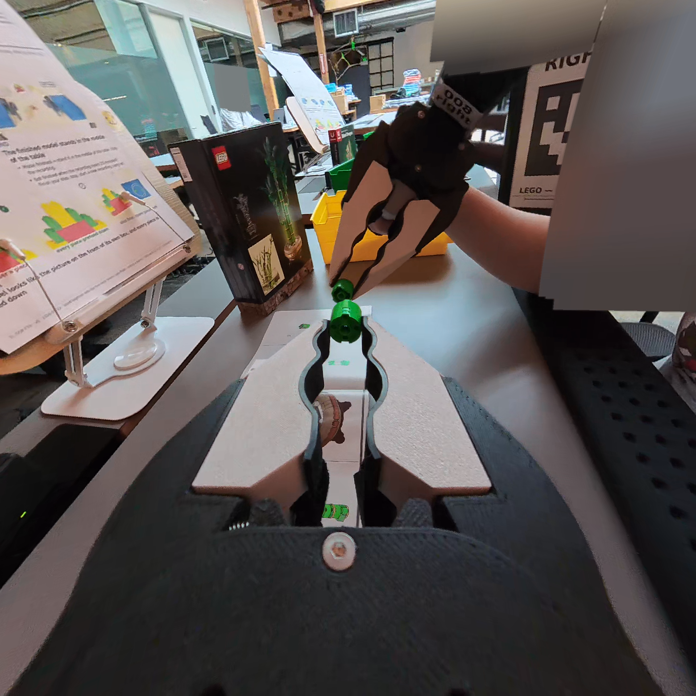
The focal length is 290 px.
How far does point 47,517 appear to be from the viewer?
0.293m

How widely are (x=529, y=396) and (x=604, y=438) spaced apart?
0.251 ft

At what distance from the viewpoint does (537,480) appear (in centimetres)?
6.5

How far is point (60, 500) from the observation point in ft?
0.996

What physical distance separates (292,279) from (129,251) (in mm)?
265

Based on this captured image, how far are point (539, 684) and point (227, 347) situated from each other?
0.482m

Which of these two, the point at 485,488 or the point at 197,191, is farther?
the point at 197,191

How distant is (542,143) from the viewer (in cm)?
59.1

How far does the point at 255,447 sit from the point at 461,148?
27.3 centimetres

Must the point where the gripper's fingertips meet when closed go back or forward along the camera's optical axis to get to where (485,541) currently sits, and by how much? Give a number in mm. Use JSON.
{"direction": "back", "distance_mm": 98}

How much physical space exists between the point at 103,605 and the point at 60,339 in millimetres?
349

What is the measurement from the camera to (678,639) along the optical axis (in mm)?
181

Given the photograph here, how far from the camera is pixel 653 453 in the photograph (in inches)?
9.74

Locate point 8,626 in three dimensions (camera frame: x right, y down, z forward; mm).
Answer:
(-263, 216, 226)

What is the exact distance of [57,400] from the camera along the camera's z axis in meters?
0.411

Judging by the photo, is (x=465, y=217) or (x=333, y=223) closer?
(x=465, y=217)

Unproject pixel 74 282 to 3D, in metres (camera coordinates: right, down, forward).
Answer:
(-0.289, -0.069, 0.309)

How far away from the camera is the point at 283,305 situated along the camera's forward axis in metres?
0.547

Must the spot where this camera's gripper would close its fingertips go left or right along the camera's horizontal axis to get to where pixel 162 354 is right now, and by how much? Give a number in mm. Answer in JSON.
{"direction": "left", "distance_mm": 291}

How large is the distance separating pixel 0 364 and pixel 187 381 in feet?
0.594

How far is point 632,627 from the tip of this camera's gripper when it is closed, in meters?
0.269

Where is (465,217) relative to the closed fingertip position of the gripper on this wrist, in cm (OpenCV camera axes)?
(13.9, -13.9, 19.1)

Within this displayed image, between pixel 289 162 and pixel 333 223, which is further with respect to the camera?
pixel 333 223

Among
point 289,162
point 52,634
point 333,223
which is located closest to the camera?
point 52,634

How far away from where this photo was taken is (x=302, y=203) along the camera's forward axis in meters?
1.016

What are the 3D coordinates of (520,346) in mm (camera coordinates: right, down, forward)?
(231, -3, 393)

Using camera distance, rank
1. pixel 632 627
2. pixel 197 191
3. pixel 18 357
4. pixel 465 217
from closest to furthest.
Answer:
1. pixel 632 627
2. pixel 18 357
3. pixel 465 217
4. pixel 197 191
